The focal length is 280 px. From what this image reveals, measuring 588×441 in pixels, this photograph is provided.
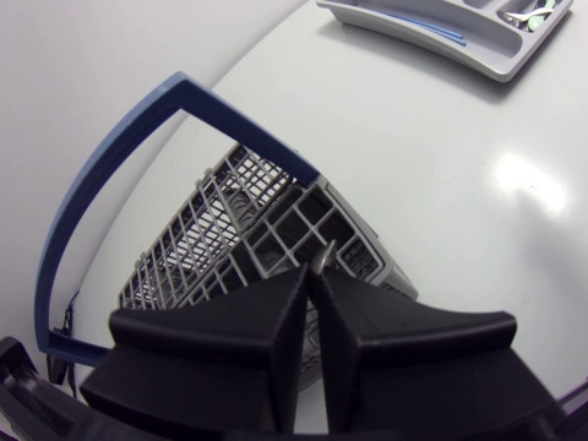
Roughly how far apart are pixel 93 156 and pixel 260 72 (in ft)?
1.504

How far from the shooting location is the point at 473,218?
0.198 meters

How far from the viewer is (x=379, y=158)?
10.60 inches

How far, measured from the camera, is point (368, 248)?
0.387 feet

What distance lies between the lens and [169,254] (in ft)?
0.685

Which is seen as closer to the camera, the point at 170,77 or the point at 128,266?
the point at 170,77

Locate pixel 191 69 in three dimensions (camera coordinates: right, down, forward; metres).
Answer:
(-0.235, -0.331, 0.524)

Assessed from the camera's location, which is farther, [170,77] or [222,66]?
[222,66]

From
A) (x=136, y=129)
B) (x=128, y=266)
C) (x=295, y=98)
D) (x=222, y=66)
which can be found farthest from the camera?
(x=222, y=66)

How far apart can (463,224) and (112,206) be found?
73.5cm

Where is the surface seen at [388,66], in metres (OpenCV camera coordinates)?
(0.122, -0.200, 0.307)

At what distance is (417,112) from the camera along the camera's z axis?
0.262m

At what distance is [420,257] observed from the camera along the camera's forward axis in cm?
21.4

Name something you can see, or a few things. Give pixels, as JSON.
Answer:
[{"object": "thin grey handle", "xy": [324, 255]}, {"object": "cutlery basket", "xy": [197, 239]}]

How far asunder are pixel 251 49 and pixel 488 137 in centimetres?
54.0

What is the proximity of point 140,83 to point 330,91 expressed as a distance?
16.56 inches

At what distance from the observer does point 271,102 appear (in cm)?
41.2

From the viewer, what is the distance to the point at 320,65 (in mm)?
382
